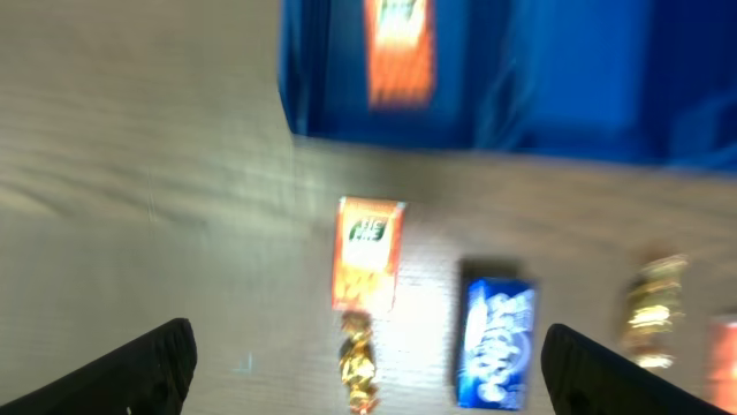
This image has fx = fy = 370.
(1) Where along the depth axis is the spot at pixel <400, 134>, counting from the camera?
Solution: 231mm.
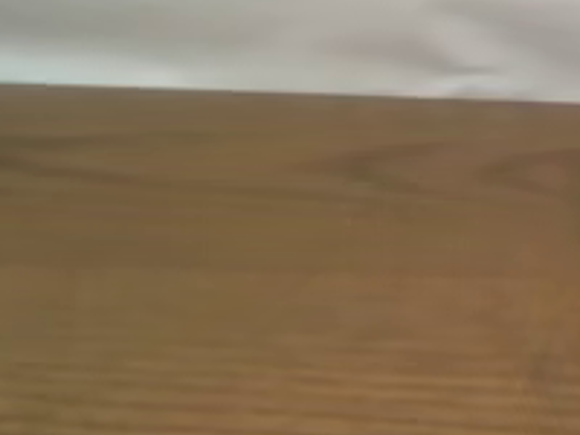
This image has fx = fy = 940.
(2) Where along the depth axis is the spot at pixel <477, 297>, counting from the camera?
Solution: 425mm.
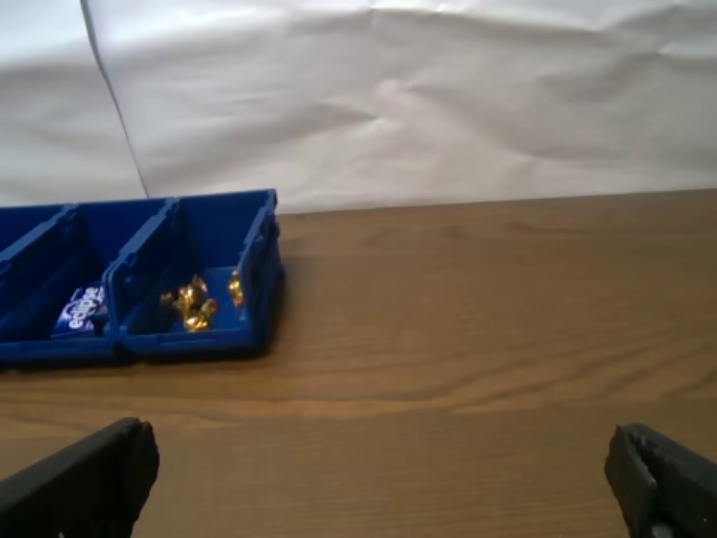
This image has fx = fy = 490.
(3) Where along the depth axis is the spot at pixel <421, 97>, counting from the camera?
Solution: 556mm.
